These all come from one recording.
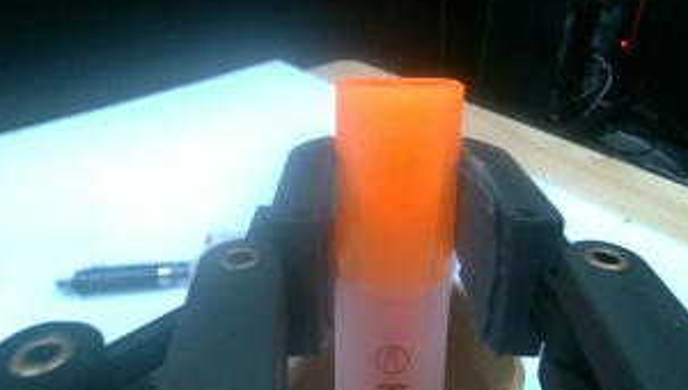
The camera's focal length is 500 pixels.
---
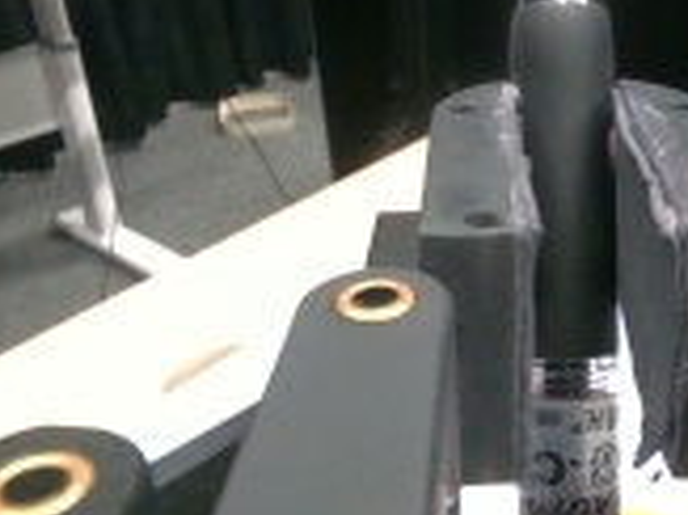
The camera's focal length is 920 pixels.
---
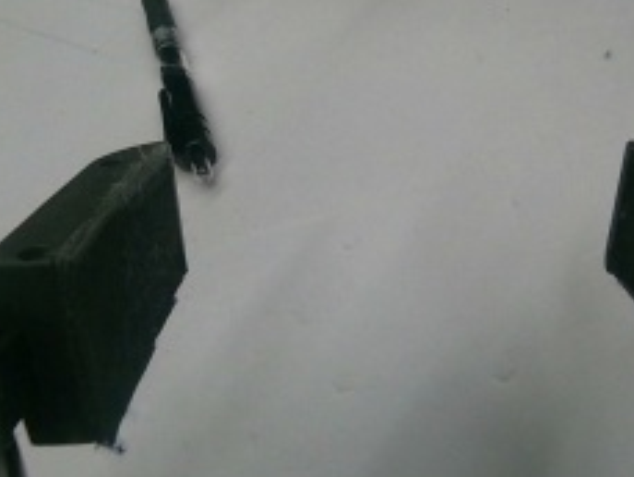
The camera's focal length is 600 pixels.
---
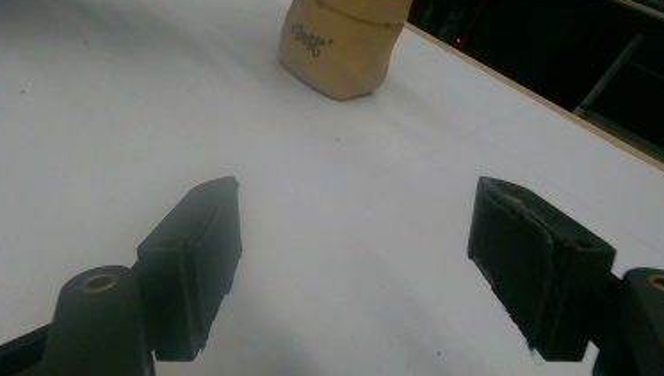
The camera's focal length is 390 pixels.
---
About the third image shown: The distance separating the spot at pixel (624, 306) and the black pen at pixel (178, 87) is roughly 16.5 centimeters.
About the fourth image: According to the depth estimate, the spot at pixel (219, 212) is 8.4 centimeters from the camera.
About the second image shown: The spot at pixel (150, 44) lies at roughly 210.5 centimeters from the camera.
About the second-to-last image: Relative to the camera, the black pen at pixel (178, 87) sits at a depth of 22.0 centimeters.
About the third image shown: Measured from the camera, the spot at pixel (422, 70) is 19.4 centimeters away.
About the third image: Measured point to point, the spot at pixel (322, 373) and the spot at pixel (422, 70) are 10.6 centimeters apart.
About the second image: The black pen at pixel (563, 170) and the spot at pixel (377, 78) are 127.0 centimeters apart.
